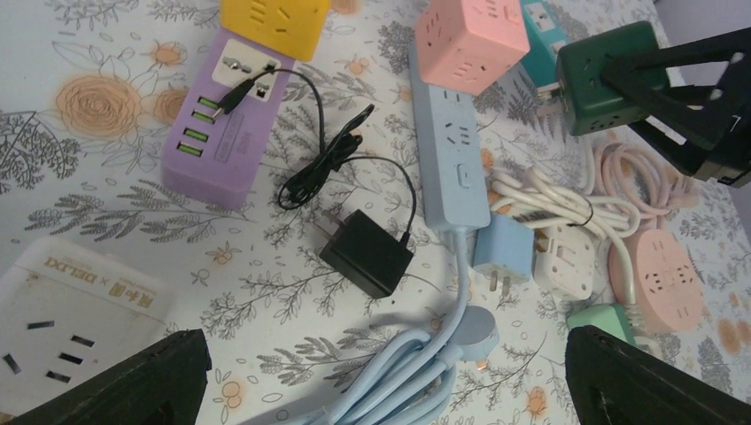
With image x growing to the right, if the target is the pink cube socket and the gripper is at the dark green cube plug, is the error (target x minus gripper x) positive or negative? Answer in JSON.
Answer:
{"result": "negative"}
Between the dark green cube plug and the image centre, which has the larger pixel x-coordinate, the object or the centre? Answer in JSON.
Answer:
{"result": "the object"}
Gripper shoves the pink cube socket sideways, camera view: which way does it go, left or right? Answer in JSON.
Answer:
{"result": "right"}
